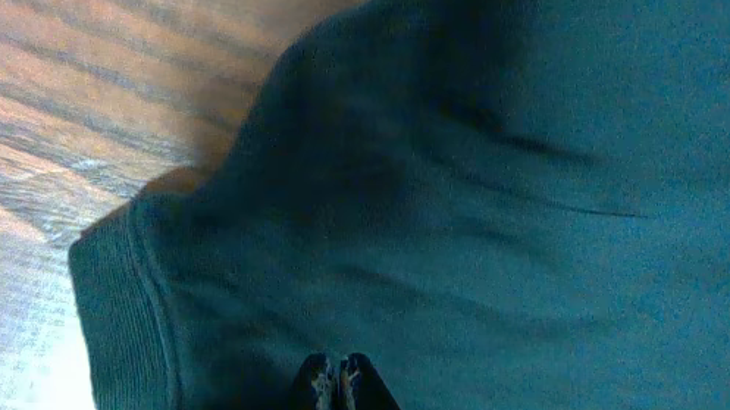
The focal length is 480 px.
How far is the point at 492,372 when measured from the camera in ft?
0.480

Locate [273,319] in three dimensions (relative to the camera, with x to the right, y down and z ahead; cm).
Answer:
(-2.6, 3.2, 13.2)

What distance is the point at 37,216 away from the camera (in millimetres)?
115

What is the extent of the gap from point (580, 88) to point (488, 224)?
0.048 metres

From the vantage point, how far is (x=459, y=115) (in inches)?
5.42

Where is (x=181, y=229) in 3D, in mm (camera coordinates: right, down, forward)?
(-49, 7, 124)

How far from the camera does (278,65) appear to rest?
0.124m

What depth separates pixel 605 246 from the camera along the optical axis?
0.149 m

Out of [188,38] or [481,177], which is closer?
[188,38]

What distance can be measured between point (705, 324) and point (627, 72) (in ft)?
0.286

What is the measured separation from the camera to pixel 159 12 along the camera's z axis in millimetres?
116

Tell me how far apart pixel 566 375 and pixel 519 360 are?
0.059 ft

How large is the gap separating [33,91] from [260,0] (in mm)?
61

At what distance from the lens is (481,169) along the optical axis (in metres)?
0.140

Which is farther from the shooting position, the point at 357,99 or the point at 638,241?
the point at 638,241

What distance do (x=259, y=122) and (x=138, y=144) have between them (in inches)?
1.23

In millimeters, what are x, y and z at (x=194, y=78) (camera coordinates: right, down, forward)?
(-44, -32, 120)

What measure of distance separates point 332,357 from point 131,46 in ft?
0.324

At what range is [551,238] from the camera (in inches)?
5.68

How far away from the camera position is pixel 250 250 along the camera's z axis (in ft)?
0.421
